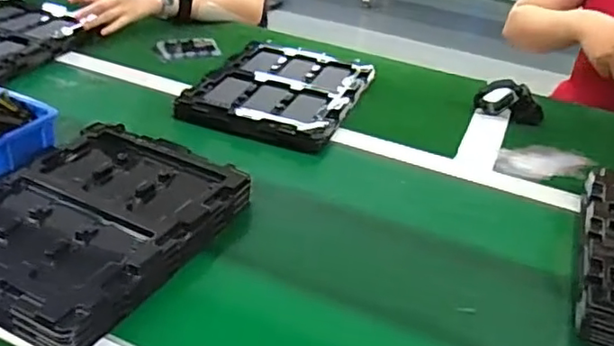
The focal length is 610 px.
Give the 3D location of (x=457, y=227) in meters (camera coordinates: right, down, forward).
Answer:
(0.167, 0.060, 0.671)

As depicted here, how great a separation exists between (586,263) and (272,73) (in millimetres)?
523

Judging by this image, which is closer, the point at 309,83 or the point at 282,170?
the point at 282,170

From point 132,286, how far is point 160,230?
64 millimetres

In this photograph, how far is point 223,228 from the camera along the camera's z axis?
0.649 meters

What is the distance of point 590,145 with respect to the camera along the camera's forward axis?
86.5cm

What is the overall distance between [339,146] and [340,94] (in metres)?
0.115

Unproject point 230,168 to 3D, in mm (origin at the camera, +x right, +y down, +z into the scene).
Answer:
(-85, -4, 673)

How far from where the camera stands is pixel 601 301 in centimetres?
56.0

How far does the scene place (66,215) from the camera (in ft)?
1.950

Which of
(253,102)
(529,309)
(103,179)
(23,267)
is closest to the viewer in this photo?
(23,267)

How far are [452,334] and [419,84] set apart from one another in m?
0.473

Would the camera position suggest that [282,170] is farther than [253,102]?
No

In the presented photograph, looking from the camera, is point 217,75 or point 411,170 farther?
point 217,75

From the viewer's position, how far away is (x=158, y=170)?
663 mm

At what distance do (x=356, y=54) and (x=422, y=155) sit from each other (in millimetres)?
283

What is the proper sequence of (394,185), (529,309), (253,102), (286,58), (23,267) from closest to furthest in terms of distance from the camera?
(23,267)
(529,309)
(394,185)
(253,102)
(286,58)

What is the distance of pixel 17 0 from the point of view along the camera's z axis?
1089mm

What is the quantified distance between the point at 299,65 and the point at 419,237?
40.5 cm

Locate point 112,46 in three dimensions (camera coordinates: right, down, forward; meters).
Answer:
(-0.322, -0.209, 1.002)

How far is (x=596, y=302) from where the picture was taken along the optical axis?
0.559m

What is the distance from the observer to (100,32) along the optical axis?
1003 millimetres

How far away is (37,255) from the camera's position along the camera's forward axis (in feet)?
1.745
